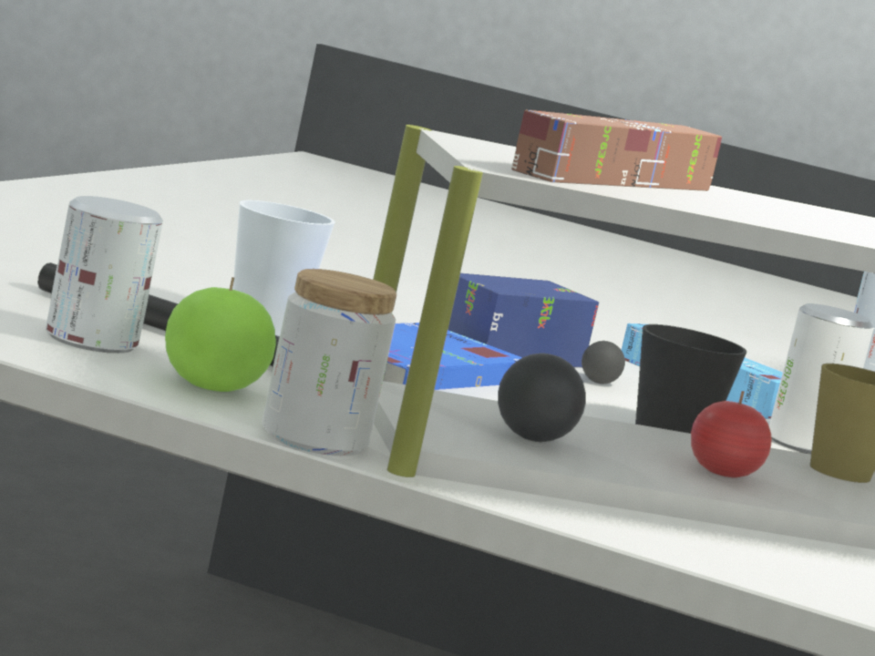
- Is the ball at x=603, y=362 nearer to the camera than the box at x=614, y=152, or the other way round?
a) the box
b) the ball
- a
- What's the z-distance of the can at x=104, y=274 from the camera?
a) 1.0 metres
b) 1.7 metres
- b
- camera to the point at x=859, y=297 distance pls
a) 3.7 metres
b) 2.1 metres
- b
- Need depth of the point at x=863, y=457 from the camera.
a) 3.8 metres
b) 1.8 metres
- b
